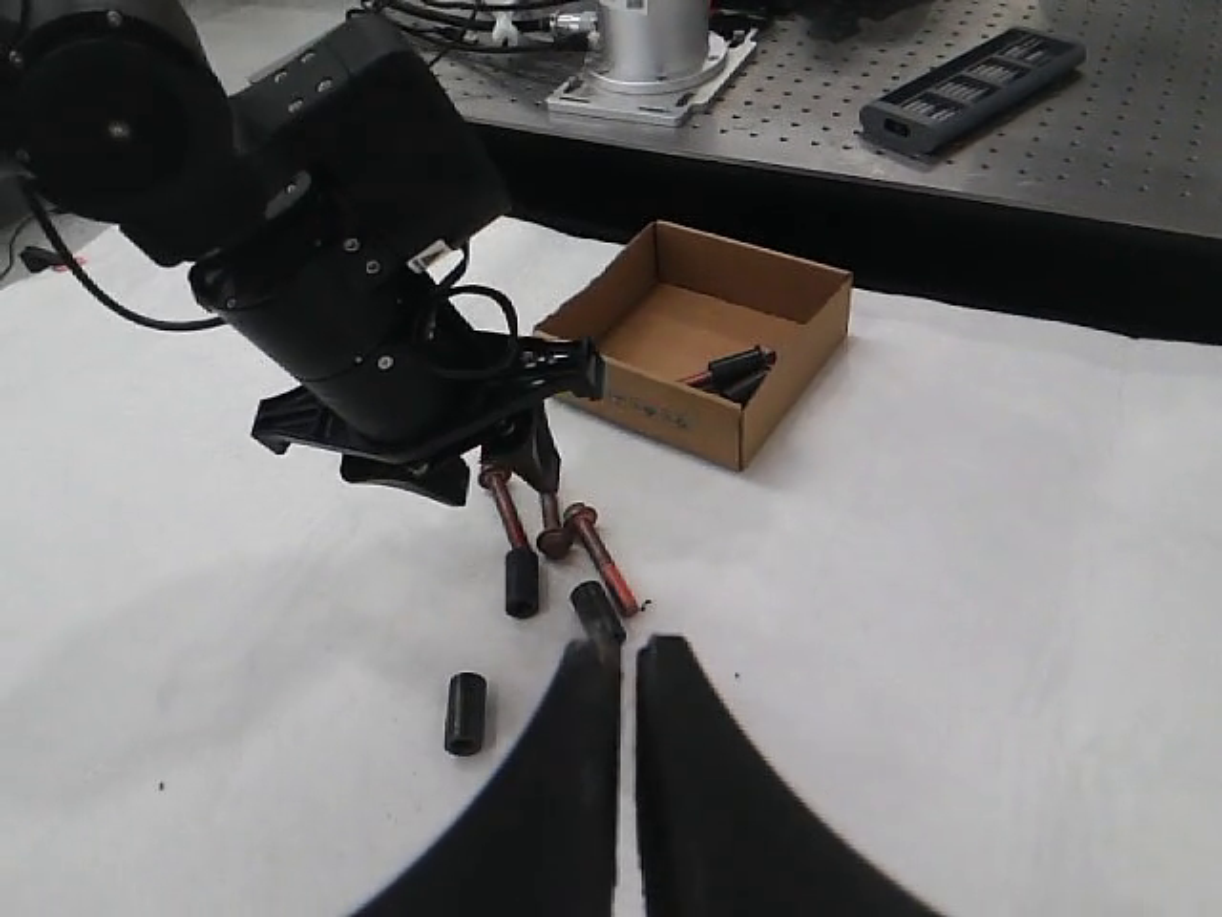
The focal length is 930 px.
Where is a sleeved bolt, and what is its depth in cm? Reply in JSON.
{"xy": [736, 369], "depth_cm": 57.4}
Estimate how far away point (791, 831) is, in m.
0.073
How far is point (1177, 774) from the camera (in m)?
0.397
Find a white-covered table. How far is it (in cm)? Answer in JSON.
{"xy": [993, 537], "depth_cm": 49.5}
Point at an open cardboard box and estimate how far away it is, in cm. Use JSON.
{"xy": [659, 405], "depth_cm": 54.1}
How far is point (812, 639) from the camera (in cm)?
46.2
